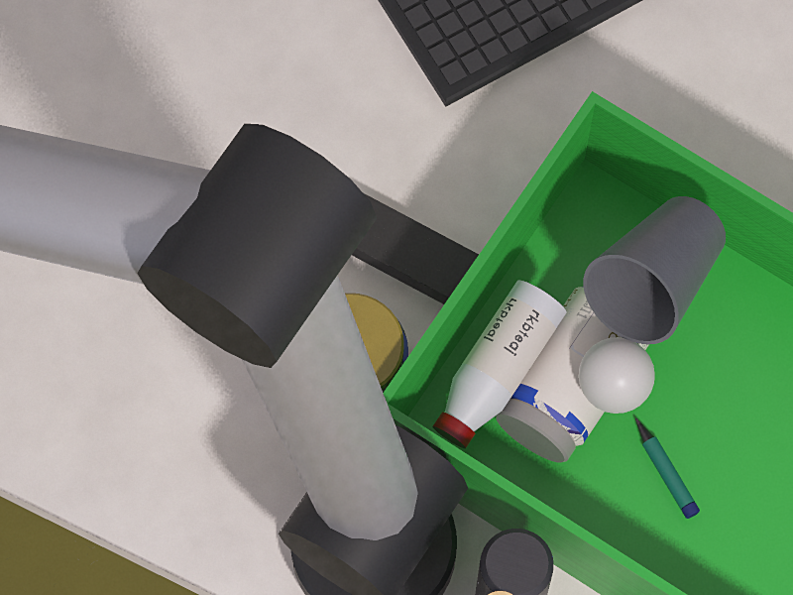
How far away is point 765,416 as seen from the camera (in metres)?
2.18

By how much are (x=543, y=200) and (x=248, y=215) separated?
2.112ft

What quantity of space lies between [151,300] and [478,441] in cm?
28.1

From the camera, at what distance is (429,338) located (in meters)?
2.08

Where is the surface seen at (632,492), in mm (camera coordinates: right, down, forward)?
(182, 150, 2161)

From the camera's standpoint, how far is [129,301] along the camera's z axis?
7.255ft

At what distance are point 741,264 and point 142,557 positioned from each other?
1.720ft

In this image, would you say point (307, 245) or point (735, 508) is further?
point (735, 508)

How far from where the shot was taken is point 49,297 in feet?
7.26

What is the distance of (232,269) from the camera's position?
1559 millimetres

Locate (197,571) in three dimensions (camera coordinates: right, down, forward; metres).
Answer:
(-0.152, 0.209, 2.143)

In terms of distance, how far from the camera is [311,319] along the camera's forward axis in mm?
1641

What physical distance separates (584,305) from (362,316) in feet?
0.57

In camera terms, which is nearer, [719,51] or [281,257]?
[281,257]

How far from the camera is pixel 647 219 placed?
2.09 metres

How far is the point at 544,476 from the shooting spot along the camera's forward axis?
7.103ft
